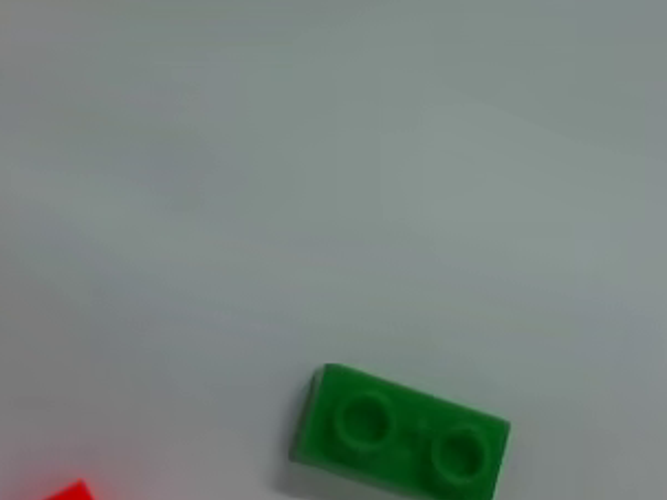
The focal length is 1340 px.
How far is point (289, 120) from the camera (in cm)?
23.0
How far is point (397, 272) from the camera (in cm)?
22.6
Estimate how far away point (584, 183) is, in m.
0.235
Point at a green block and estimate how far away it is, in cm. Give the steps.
Location: (397, 439)
Edge pixels: (304, 408), (498, 472)
Span in pixels = sqrt((498 - 304)^2 + (472 - 408)^2) = 204 px
Real span: about 3.2 cm
Depth = focal length * real span / span in pixels = 1340 * 3.2 / 204 = 21.0 cm
